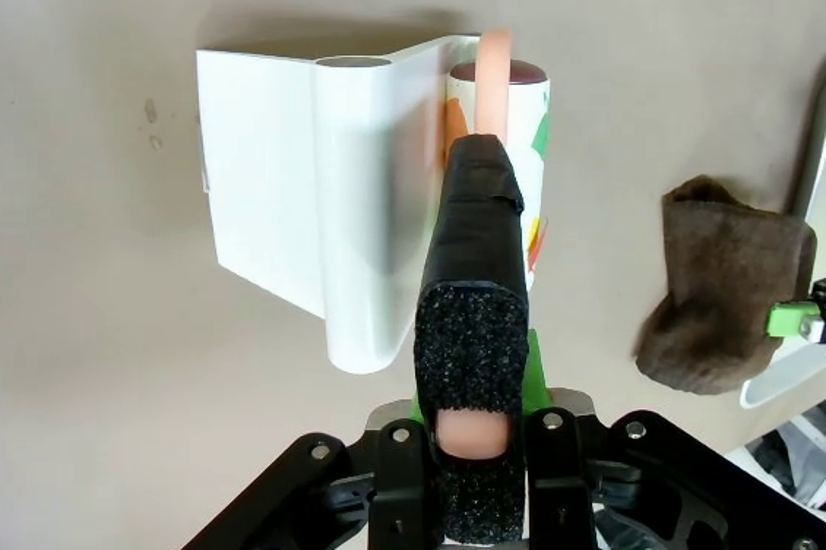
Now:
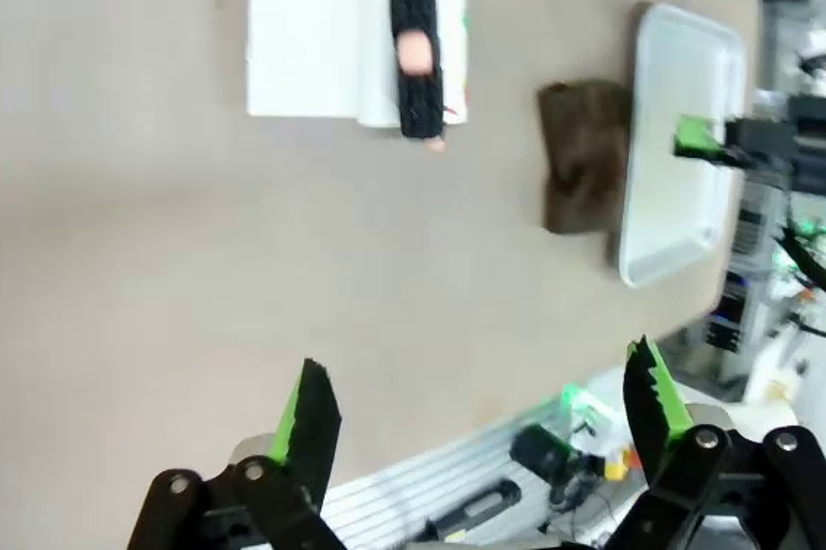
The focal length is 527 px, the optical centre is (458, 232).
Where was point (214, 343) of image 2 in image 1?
[201, 475]
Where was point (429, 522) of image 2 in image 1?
out of view
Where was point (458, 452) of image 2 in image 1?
hidden
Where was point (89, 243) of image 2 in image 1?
[48, 386]
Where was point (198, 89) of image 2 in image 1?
[139, 229]
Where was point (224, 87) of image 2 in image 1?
[175, 224]
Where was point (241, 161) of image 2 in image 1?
[212, 312]
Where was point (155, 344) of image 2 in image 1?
[136, 472]
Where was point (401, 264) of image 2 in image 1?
hidden
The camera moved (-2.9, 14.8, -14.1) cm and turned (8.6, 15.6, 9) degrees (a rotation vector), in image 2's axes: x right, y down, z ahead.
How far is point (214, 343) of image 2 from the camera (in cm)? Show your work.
Same point in image 1: (201, 475)
Lens distortion: too large to triangulate
Estimated depth ≈ 35.6 cm
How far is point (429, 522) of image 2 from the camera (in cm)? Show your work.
Same point in image 1: out of view, so can't triangulate
Estimated depth ≈ 78.2 cm
